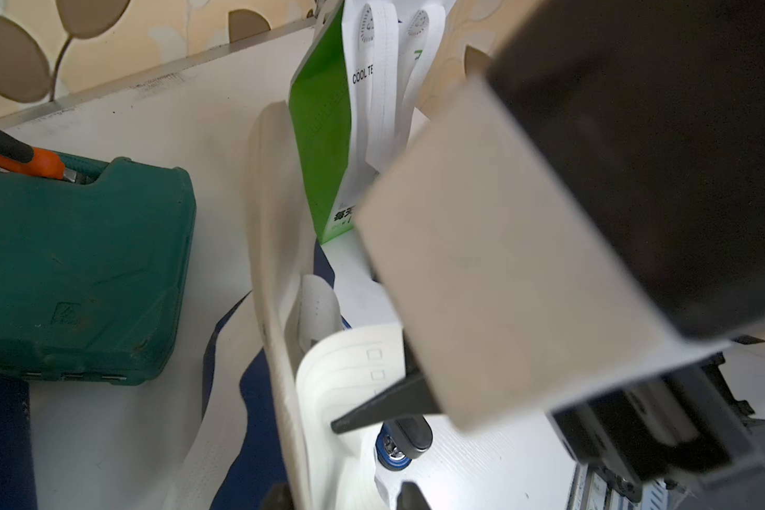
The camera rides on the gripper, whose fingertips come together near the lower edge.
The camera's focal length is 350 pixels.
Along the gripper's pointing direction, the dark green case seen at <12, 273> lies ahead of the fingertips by 17.2 cm.
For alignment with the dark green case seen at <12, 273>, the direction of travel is left.
